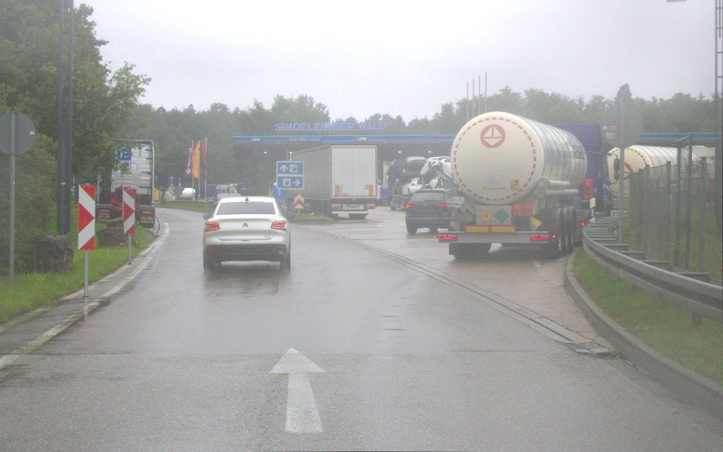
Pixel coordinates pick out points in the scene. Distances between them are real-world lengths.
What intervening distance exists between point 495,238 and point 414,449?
20193mm

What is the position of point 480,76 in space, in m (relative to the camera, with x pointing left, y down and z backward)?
(-2.65, -3.14, -28.15)

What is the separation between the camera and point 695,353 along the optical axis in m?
11.6

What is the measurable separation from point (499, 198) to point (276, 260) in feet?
18.8

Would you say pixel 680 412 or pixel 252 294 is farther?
pixel 252 294

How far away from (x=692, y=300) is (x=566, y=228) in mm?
17039

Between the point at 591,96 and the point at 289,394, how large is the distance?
19.0 metres

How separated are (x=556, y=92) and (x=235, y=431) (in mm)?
20427

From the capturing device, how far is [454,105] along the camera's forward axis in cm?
2825

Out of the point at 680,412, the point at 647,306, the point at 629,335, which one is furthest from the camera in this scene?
the point at 647,306

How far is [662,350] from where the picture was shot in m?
11.8

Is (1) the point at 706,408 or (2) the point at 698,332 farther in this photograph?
(2) the point at 698,332

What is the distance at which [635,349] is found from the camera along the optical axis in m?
12.4

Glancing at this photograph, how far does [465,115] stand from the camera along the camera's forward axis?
93.0 feet

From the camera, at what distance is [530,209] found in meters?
27.8

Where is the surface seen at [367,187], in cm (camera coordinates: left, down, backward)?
(-45, -181, -6841)

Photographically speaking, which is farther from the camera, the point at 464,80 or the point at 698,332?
the point at 464,80

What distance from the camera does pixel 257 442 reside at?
816 cm

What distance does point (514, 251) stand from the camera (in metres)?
27.9

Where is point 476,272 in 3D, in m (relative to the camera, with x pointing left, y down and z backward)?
(-2.27, 0.98, -24.94)

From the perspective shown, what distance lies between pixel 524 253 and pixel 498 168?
6.32ft

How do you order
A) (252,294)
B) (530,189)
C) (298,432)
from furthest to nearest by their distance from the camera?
(530,189) → (252,294) → (298,432)

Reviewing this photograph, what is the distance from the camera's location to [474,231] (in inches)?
1098
